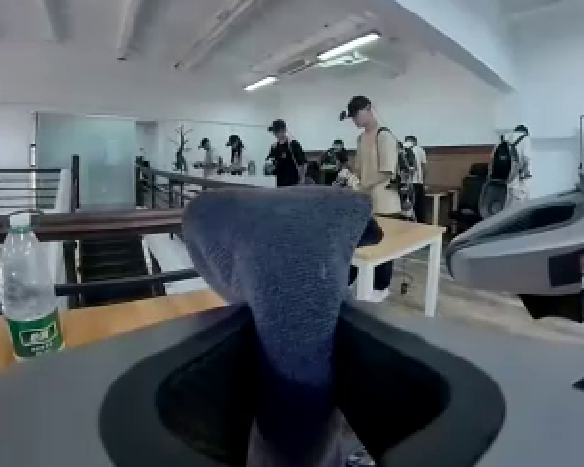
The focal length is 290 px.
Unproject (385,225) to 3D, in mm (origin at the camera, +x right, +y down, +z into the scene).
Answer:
(614, -38, 1893)

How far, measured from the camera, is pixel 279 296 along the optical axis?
0.090 m

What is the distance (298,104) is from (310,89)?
1.281 feet

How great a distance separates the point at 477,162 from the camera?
3836mm

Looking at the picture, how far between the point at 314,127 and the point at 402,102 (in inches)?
71.90

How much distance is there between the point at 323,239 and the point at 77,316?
2.742 ft

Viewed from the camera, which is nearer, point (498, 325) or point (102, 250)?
point (498, 325)

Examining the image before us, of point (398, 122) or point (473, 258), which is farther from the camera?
point (398, 122)

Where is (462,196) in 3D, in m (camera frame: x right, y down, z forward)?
(2.511, -0.448, 3.947)

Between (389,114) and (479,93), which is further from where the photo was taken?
(389,114)

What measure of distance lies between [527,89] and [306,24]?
342.5 cm

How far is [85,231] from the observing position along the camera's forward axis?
0.770m

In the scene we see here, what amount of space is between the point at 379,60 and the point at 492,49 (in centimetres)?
201.7

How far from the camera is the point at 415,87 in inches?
164.16

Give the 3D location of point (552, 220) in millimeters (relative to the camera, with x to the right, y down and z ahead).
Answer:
(175, 0, 161)

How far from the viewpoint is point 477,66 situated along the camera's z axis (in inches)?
88.83

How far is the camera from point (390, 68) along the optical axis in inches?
163.85

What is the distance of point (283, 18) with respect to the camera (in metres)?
3.622

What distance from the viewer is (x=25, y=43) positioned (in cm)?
347.6

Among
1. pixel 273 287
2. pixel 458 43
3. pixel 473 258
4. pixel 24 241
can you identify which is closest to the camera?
pixel 273 287

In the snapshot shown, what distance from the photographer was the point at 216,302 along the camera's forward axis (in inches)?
33.42

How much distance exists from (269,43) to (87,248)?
519.4cm

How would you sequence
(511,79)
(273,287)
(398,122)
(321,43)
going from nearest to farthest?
1. (273,287)
2. (511,79)
3. (321,43)
4. (398,122)
